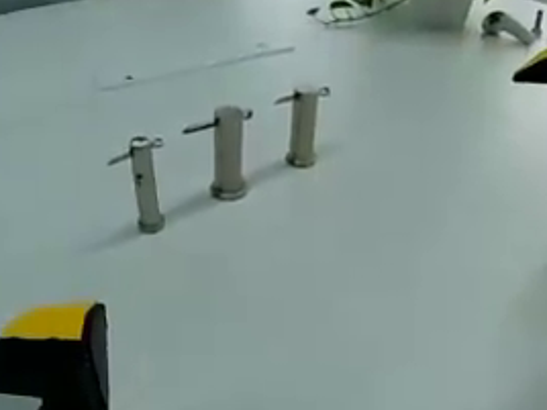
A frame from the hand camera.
I'm trying to figure out if the spot at pixel <352, 319> or the spot at pixel <217, 115> is closer to the camera. Which? the spot at pixel <352, 319>
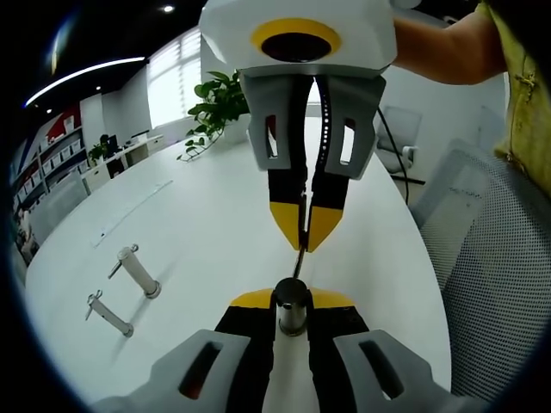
I'm trying to figure out if the spot at pixel <318, 235> or the spot at pixel <399, 240> is closer to the camera. Which? the spot at pixel <318, 235>
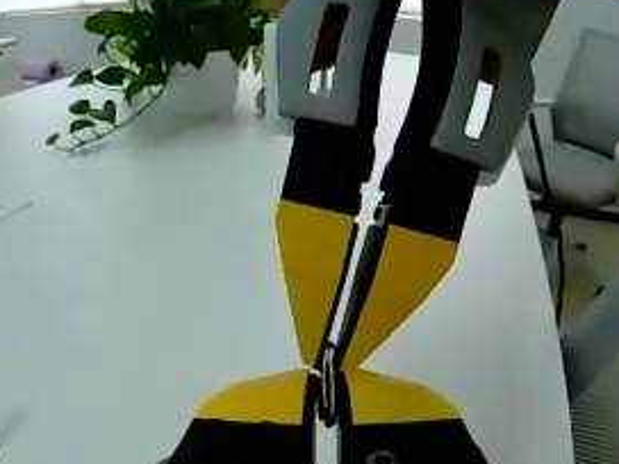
I'm trying to figure out if the spot at pixel <62, 219> or the spot at pixel <456, 123> is closer to the camera. Which? the spot at pixel <456, 123>
